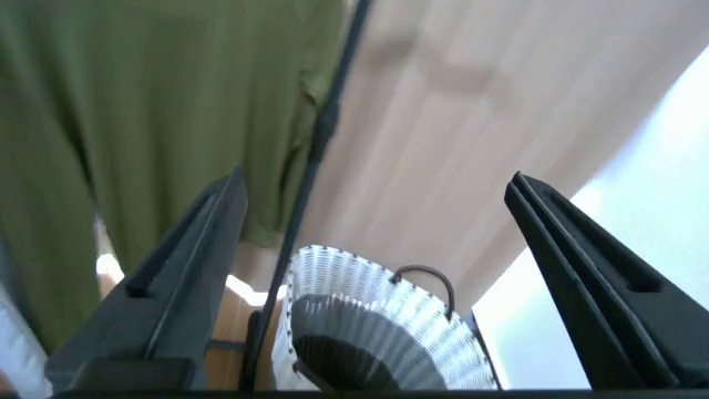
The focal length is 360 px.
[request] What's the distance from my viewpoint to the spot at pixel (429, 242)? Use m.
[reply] About 1.091m.
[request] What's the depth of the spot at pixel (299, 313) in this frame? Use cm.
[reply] About 85.4cm.
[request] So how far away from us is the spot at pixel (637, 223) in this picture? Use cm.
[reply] About 83.0cm.
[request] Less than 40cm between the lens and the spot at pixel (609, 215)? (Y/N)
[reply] N.
